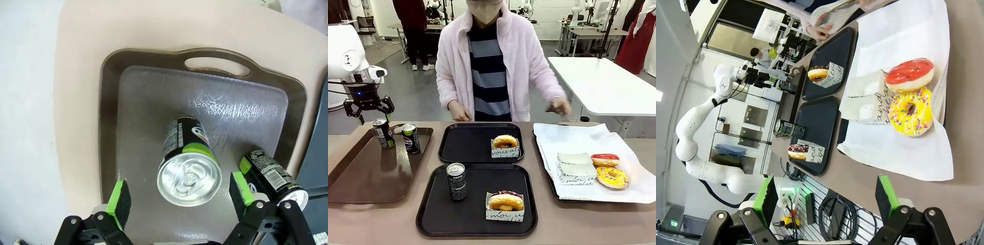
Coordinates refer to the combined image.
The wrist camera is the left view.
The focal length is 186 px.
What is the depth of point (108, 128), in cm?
25.0
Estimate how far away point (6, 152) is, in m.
0.30
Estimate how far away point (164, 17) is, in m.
0.21
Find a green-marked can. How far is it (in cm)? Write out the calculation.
Position in the image: (188, 176)
Endpoints: (163, 156), (219, 168)
Size in the image = √((219 - 163)² + (168 - 156)²) = 57 px
Actual size ≈ 4.6 cm
Distance from the camera = focal length · actual size / size in the image = 186 · 4.6 / 57 = 15.0 cm
